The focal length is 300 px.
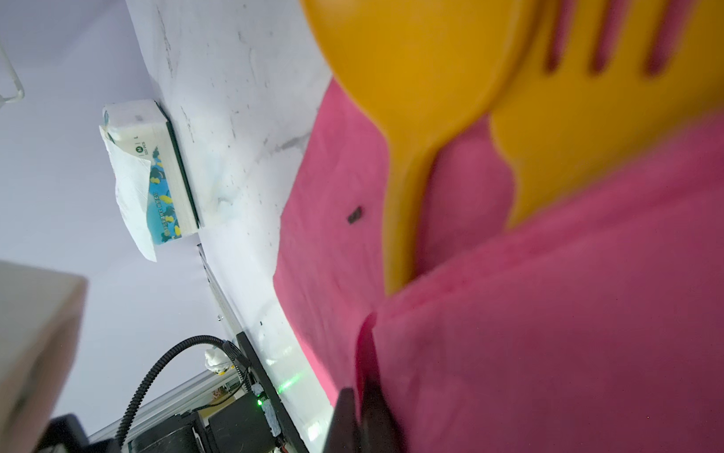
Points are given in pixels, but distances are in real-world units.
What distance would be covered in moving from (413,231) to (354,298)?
0.040m

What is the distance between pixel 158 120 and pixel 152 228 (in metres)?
0.118

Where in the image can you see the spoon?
(415, 66)

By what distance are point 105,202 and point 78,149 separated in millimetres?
74

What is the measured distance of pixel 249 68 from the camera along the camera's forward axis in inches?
4.46

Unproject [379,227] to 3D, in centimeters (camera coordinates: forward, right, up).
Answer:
(7.6, 0.4, 0.0)

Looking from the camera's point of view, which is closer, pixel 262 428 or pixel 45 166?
pixel 262 428

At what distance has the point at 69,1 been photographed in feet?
1.071

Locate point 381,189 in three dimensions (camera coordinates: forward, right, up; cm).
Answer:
(7.1, 0.5, 0.8)

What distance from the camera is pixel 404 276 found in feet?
0.230

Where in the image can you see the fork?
(603, 94)

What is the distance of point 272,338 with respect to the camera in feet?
0.795

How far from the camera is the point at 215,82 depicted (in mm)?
153

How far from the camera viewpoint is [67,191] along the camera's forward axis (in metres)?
0.390

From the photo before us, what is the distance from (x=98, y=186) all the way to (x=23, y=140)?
8.4 centimetres

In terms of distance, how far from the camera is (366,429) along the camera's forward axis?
7.3 centimetres

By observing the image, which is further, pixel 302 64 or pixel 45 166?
pixel 45 166

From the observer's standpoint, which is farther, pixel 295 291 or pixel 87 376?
pixel 87 376

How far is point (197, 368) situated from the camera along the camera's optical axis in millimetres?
635
